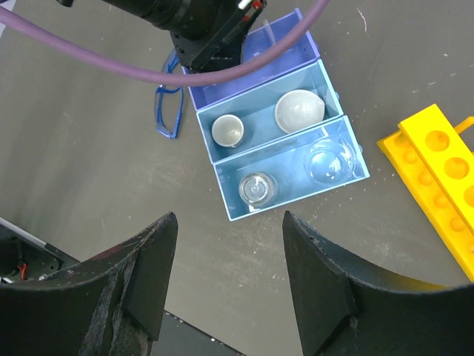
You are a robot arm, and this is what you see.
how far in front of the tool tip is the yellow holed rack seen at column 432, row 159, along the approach about 11.9 centimeters
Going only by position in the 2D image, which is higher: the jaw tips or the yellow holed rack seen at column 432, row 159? the yellow holed rack seen at column 432, row 159
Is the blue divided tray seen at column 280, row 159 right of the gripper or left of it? right
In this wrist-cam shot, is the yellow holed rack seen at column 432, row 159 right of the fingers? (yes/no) yes
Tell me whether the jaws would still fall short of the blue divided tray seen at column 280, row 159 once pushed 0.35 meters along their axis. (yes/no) no
